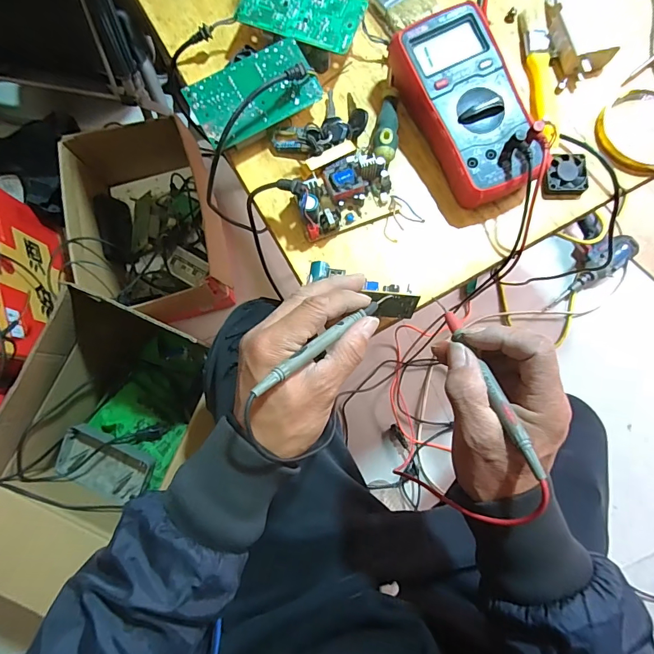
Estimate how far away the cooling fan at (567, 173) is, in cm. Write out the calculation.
Edges: (542, 182), (588, 182)
Actual size ~ 4.7 cm
Apparent size = 588 - 542 = 46 px
Focal length ~ 410 px
Depth = focal length * actual size / apparent size = 410 * 4.7 / 46 = 41.9 cm
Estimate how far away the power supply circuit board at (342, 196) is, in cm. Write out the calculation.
Edges: (300, 214), (388, 172)
Actual size ~ 9.5 cm
Apparent size = sqrt((388 - 300)**2 + (214 - 172)**2) = 98 px
Depth = focal length * actual size / apparent size = 410 * 9.5 / 98 = 39.7 cm
